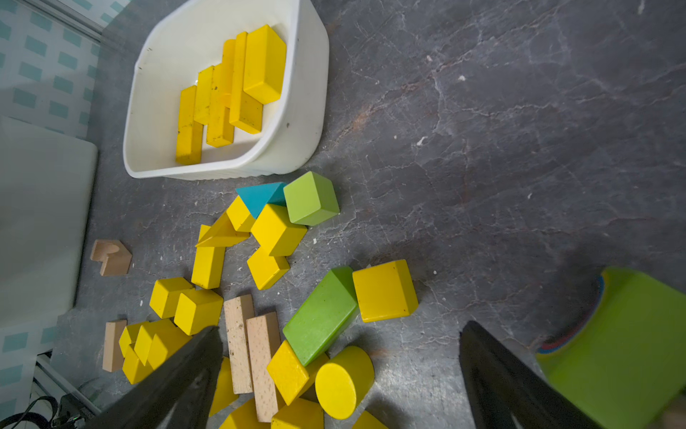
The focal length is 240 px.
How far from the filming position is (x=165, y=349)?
0.25 meters

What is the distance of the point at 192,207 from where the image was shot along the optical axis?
307 mm

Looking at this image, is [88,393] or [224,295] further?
[88,393]

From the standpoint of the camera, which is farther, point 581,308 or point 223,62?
point 223,62

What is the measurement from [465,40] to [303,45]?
0.377 ft

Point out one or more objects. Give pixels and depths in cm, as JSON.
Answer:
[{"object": "short cylinder", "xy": [343, 383], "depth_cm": 15.0}, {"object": "green bar", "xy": [321, 315], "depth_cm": 16.4}]

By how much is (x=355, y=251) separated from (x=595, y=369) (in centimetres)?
13.3

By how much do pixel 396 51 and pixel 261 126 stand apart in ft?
0.48

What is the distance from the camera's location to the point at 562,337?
12.6 cm

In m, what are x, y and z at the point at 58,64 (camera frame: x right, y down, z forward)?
(-0.661, -0.315, 0.567)

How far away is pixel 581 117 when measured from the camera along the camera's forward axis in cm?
13.4

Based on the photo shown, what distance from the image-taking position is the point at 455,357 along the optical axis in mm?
149

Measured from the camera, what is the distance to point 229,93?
245 millimetres

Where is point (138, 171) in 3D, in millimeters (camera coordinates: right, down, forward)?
(-213, -37, 258)

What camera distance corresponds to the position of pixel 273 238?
0.634 feet

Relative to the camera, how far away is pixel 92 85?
2.015ft

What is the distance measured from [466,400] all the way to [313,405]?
11.1 cm

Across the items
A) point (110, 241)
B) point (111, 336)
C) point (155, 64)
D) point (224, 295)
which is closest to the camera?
point (224, 295)
